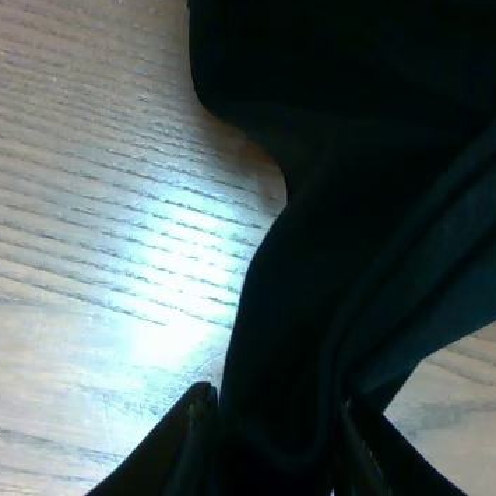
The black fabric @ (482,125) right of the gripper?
Yep.

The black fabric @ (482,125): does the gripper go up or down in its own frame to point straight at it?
Up.

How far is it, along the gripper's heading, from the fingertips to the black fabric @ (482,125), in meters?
0.080 meters.

